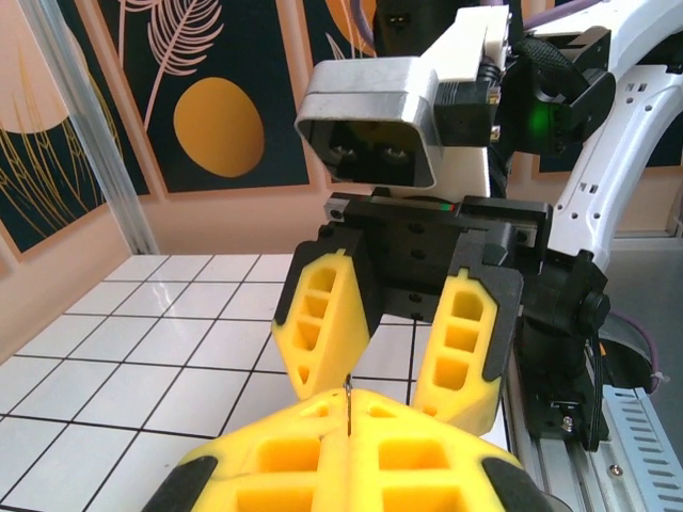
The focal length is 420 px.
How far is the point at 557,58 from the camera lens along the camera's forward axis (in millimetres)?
224

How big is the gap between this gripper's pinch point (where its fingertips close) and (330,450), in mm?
28

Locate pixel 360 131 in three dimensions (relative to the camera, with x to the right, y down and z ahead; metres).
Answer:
(0.007, -0.040, 0.133)

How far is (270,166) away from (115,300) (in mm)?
362

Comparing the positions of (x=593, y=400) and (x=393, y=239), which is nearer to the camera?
(x=393, y=239)

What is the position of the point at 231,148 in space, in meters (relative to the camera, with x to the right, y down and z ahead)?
(-0.202, -0.204, 0.785)

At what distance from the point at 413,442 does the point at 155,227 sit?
0.949 m

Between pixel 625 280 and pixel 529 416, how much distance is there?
0.994ft

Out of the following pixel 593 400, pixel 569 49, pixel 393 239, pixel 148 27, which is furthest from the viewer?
pixel 148 27

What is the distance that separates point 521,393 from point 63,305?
0.747m

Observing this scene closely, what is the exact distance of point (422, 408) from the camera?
0.138 m

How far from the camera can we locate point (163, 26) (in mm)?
697

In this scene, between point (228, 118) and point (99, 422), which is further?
point (228, 118)

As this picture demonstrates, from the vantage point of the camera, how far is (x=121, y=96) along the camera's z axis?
2.552ft

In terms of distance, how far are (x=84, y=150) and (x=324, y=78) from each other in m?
0.850

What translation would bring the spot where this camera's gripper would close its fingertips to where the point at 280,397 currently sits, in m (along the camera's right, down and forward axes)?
(-0.071, 0.129, 0.402)

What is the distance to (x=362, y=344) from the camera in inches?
7.49

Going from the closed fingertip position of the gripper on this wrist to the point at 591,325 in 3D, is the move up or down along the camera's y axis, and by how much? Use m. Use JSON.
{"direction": "down", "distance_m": 0.027}

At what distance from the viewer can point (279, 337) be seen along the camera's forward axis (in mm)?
164

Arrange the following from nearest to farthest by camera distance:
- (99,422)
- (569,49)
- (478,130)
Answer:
(478,130), (569,49), (99,422)

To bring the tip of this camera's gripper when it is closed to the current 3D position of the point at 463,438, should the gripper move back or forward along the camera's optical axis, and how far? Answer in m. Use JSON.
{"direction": "back", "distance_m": 0.024}

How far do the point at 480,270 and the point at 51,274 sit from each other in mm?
811

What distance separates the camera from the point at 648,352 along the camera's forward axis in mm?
475

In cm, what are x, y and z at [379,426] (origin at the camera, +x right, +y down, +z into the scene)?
(0.7, 2.9, 7.4)

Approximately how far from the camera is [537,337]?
42.6 cm

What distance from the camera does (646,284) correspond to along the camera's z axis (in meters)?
0.575

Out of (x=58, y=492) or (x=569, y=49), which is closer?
(x=569, y=49)
